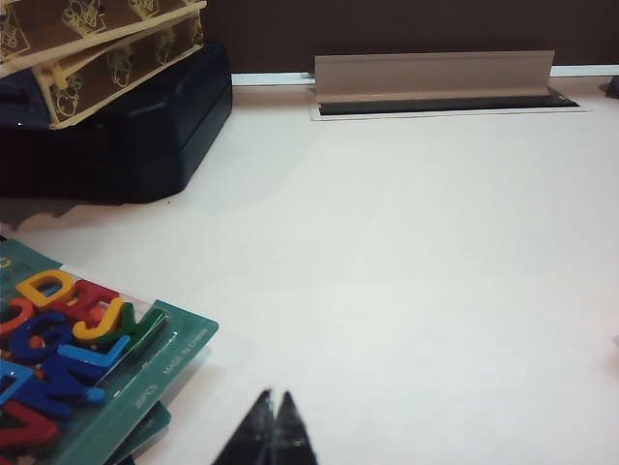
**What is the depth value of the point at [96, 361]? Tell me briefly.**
The camera sees the point at [96, 361] at a depth of 22.4 centimeters.

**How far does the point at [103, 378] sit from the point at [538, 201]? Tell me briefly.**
The distance separating the point at [538, 201] and the point at [103, 378] is roughly 39.3 centimeters.

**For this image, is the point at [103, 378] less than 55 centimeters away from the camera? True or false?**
true

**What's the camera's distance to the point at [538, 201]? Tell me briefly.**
From where the picture was taken, the point at [538, 201] is about 42.5 centimeters away.

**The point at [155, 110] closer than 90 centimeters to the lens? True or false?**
true

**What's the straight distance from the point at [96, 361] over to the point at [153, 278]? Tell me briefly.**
The point at [153, 278] lies at a distance from the point at [96, 361] of about 11.7 centimeters.

